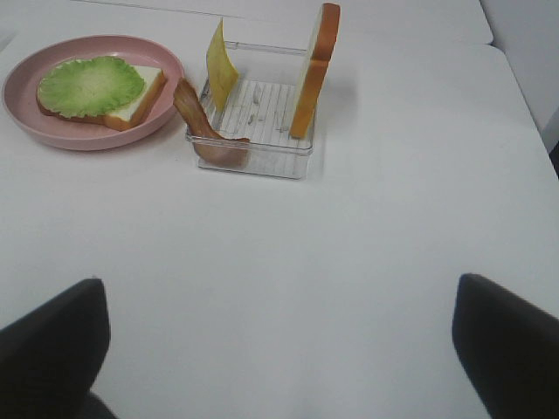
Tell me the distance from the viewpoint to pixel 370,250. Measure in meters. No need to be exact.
0.42 meters.
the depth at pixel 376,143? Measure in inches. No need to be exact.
21 inches.
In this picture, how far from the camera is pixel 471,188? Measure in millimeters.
482 millimeters.
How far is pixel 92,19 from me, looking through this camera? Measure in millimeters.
674 millimeters.
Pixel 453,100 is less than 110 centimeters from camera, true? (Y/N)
Y.
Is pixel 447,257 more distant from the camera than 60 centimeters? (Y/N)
N.
